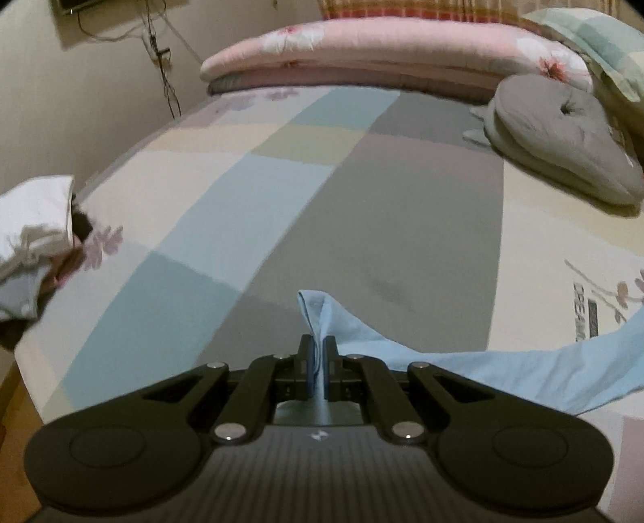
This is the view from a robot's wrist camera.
camera to the long pink flowery quilt roll located at (382, 51) distance pls
About 0.578 m.
What's the range from the camera to the surface at (250, 303)?
About 0.287 m.
How far away from the viewer does the checked pastel sheet located at (282, 192) sit?
About 0.403 m.
What's the camera's distance to the surface at (412, 335)?
About 0.240 m.
The surface at (309, 452) is how far from the camera?
About 0.054 m.
How far does the surface at (84, 275) lie from the point of view of this shot?
About 0.367 m.
